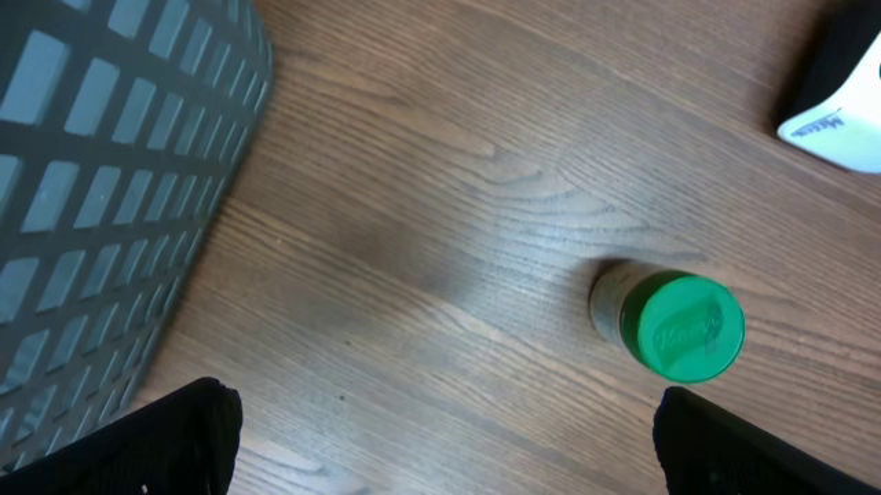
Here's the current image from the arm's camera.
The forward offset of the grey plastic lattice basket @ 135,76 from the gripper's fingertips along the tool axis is 10.6cm.
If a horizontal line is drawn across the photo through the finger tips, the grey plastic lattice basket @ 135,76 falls above it.
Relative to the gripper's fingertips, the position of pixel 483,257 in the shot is higher.
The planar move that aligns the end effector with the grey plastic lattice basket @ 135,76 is 11.4cm left and 5.7cm up.
